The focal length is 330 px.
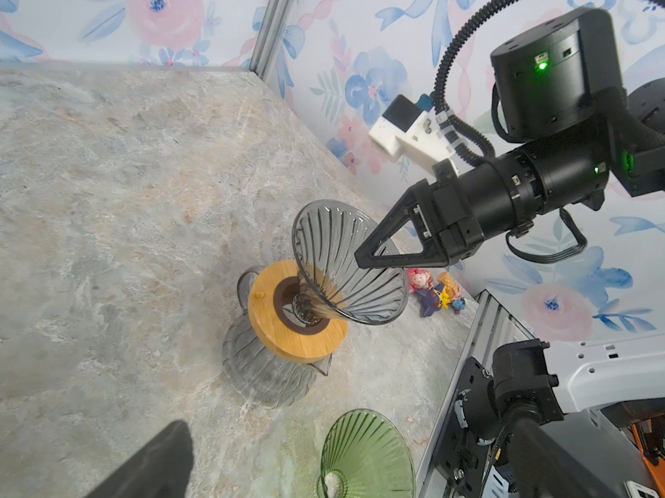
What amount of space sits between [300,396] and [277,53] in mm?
737

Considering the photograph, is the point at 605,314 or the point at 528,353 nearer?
the point at 528,353

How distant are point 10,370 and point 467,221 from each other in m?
0.380

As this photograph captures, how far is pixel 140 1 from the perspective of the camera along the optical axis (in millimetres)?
561

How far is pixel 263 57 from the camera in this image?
801mm

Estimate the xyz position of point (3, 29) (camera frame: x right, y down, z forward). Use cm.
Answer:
(-43.2, -27.3, 47.0)

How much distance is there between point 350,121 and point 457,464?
0.647m

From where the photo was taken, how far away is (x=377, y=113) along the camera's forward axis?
0.717 metres

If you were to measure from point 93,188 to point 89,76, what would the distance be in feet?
0.712

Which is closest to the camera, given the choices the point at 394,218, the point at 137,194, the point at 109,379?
the point at 394,218

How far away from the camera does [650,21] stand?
43.0 centimetres

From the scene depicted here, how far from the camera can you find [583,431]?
0.583 m

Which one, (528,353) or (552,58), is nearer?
(552,58)

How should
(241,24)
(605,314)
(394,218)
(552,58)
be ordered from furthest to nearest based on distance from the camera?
(241,24)
(605,314)
(394,218)
(552,58)

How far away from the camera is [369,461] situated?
1.087 feet

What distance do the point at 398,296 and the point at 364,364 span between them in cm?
19.2

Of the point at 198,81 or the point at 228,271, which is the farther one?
the point at 198,81

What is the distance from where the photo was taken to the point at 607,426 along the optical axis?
0.627 meters

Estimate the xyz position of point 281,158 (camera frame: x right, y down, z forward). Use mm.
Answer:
(-96, -162, 641)

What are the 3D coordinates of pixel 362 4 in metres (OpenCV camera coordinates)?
(0.062, -0.454, 0.652)

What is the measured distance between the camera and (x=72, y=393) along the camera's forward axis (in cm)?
29.9

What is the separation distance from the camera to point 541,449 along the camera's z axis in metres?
0.076

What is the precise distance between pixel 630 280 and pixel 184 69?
3.022 feet
